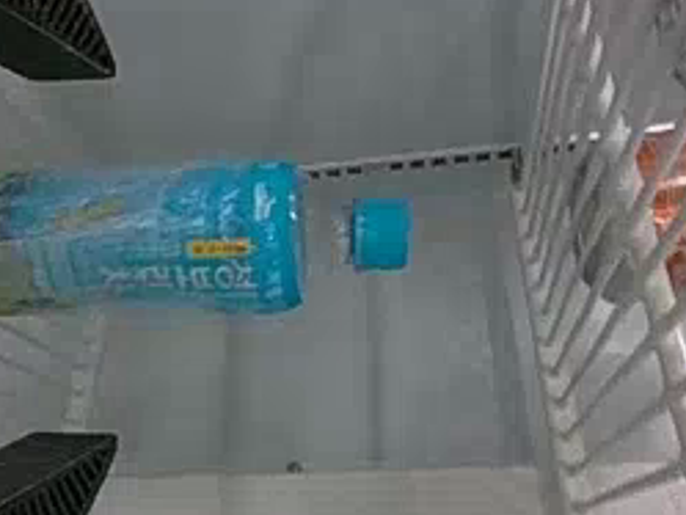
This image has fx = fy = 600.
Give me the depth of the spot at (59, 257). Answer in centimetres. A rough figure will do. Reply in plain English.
From the viewpoint of this photo, the spot at (59, 257) is 23 cm away.
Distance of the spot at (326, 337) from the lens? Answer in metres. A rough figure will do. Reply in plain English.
The range from the camera to the spot at (326, 337) is 0.39 m.
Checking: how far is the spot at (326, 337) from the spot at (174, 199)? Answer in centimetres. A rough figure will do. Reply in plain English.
A straight line from the spot at (326, 337) to the spot at (174, 199) would be 19 cm long.
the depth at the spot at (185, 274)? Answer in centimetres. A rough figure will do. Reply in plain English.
The spot at (185, 274) is at a depth of 22 cm.
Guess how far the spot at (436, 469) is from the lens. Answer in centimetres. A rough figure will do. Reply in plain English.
From the lens, the spot at (436, 469) is about 33 cm away.
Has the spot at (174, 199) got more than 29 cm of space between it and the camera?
nope
